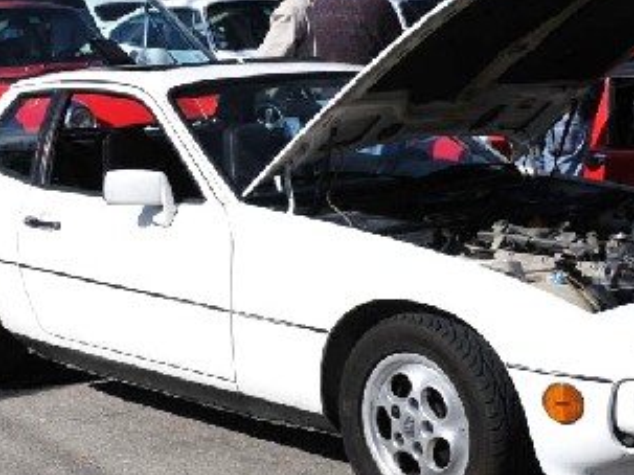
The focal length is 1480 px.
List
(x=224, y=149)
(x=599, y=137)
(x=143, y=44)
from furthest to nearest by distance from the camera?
(x=143, y=44) > (x=599, y=137) > (x=224, y=149)

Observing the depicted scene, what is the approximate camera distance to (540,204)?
5484 mm

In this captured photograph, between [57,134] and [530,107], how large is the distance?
1.92 m

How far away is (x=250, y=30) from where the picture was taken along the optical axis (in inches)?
554

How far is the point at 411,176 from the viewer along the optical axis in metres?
5.54

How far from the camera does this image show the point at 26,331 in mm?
5800

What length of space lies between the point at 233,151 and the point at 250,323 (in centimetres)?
68

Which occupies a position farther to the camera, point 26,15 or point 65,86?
point 26,15

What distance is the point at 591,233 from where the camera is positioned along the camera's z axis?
5.11 meters

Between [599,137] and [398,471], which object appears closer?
[398,471]

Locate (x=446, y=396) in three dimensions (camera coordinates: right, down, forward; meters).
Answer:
(0.38, 0.47, 4.38)

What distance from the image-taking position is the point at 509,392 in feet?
14.0

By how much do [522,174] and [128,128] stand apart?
1560 millimetres

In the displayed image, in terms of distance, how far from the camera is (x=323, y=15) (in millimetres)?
7538

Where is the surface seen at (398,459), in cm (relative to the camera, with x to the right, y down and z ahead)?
(25, 68, 458)

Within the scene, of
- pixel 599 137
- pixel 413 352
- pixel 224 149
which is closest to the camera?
pixel 413 352

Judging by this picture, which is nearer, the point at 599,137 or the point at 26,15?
the point at 599,137

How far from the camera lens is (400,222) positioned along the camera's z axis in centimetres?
496

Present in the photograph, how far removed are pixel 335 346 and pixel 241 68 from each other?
58.5 inches

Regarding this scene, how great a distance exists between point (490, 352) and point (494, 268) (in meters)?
0.30

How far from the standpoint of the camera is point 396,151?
556 centimetres

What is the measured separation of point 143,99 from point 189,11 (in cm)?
856

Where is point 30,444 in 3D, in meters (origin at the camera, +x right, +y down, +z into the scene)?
(-1.05, 0.76, 5.45)
